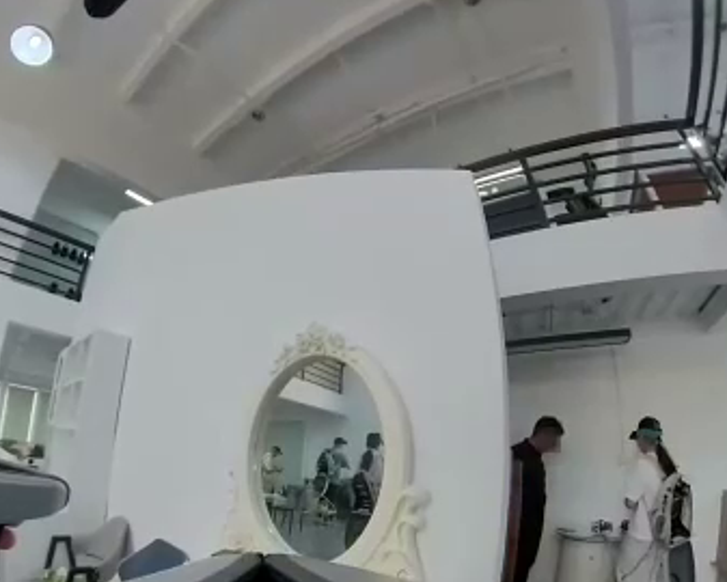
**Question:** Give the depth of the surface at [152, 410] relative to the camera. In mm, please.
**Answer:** 1288mm

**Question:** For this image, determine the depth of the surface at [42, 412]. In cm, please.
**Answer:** 240.3cm

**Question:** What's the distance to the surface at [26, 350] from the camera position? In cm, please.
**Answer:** 247.5cm

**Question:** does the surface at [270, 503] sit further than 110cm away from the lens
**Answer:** Nope

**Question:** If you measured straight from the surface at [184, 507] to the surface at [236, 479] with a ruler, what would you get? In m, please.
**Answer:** 0.379m

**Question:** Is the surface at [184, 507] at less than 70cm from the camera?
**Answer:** Nope

